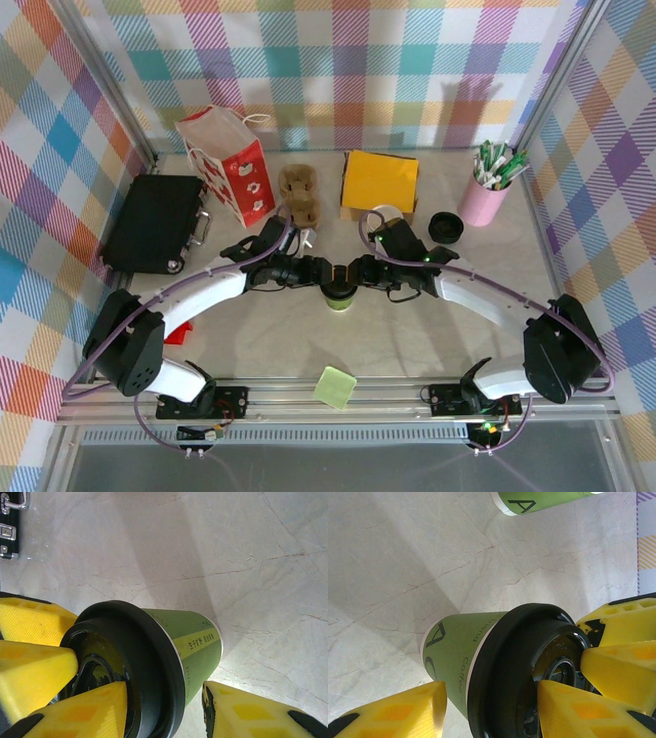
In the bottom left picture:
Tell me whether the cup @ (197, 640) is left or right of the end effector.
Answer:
Relative to the end effector, the cup @ (197, 640) falls on the right.
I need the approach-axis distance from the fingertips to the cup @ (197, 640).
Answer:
To be level with the cup @ (197, 640), the gripper must still advance 44 mm.
